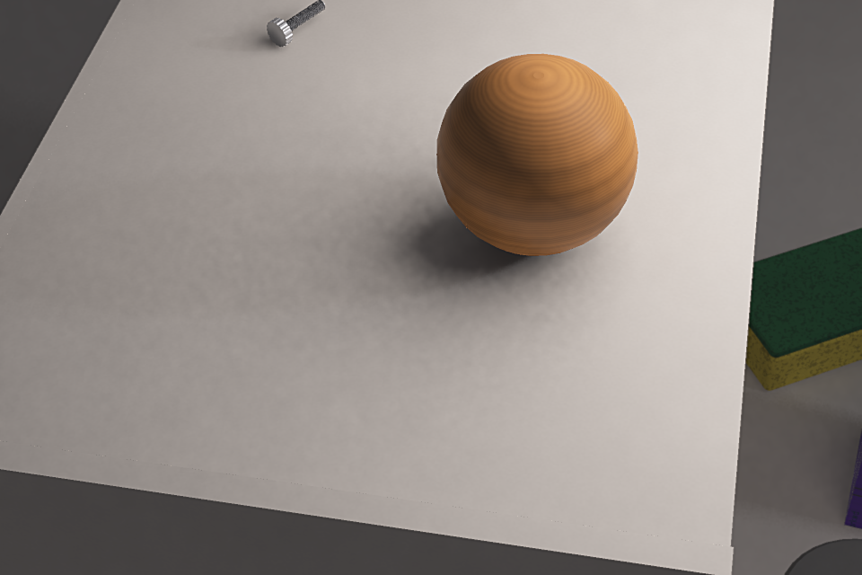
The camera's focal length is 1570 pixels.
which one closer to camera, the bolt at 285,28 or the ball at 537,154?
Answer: ball
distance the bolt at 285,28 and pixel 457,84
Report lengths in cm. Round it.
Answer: 5
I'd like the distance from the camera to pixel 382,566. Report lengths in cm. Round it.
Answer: 31
